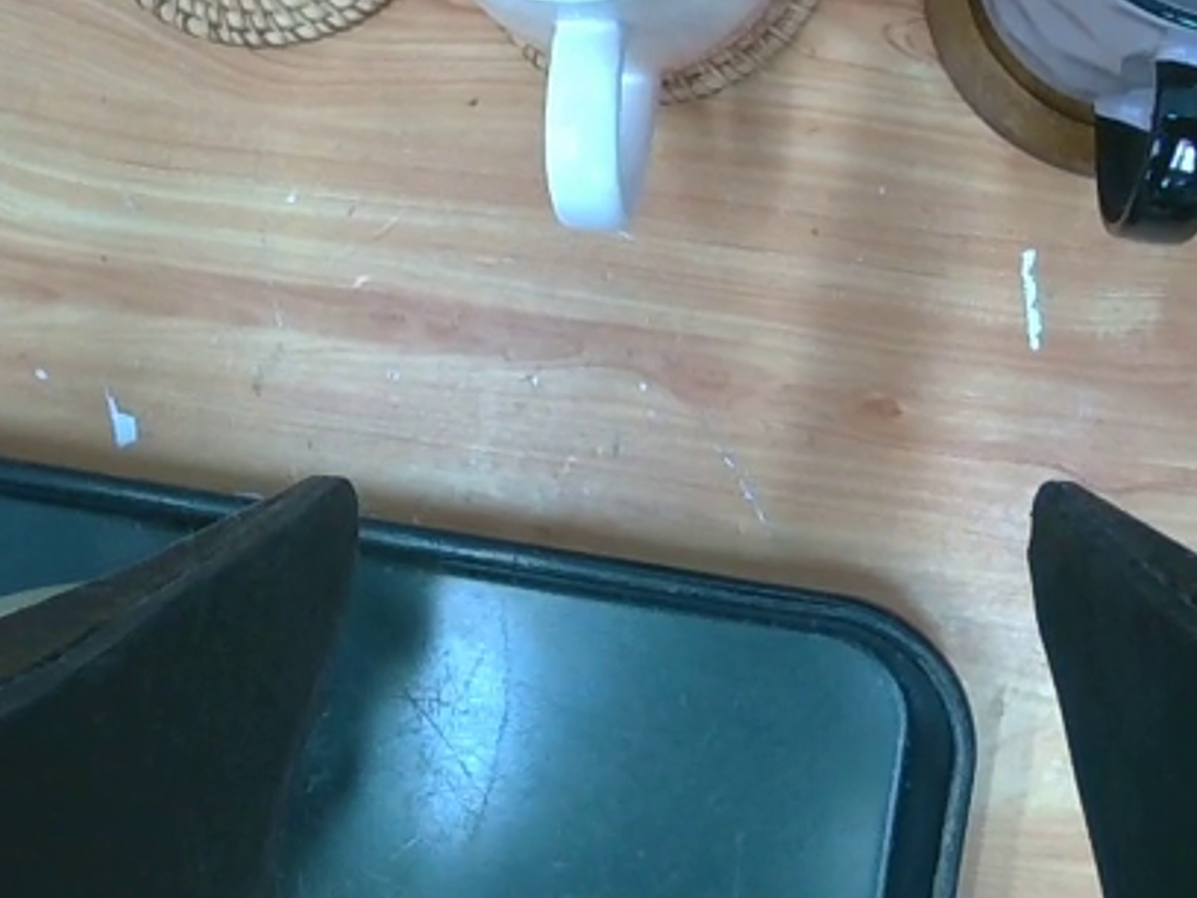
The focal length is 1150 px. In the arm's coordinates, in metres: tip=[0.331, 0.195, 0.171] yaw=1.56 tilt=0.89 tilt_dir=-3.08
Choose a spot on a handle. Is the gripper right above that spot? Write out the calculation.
Handle: at (599, 142)
Going straight down, the gripper lands at: (762, 446)
Gap right in the image ≈ -0.025 m
Gap up in the image ≈ 0.063 m
Image right, in the arm's axes = (cos(yaw), sin(yaw)) = (cos(1.56), sin(1.56)) = (0.011, 1.000)
Image up, in the arm's axes = (-sin(yaw), cos(yaw)) = (-1.000, 0.011)
Move = gap right × image right + gap up × image up = -0.025 × (0.011, 1.000) + 0.063 × (-1.000, 0.011) = (-0.063, -0.024) m
Goal = tip + move = (0.331, 0.195) + (-0.063, -0.024) = (0.268, 0.171) m
Distance to move = √((-0.063)² + (-0.024)²) = 0.067 m
Lined up (within 0.02 m)? 0.067 ≥ 0.02, so no
